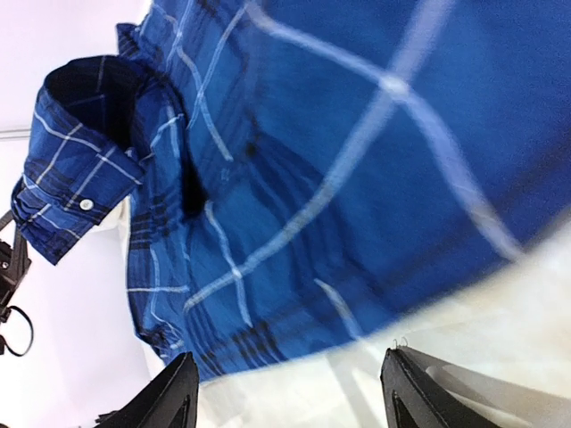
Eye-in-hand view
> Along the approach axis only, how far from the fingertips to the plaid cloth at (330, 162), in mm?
That'd be 37 mm.
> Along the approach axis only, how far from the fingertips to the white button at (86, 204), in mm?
That'd be 171 mm.
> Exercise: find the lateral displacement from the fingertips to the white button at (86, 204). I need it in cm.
About 20 cm to the left.
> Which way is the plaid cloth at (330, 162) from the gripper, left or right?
Right, that's it.
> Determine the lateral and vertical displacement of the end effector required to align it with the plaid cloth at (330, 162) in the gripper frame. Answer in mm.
It's 14 mm to the right and 60 mm up in the gripper's frame.
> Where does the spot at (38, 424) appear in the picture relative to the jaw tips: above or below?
In the picture, the spot at (38, 424) is below the jaw tips.
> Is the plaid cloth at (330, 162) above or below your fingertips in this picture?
The plaid cloth at (330, 162) appears above the fingertips in the picture.
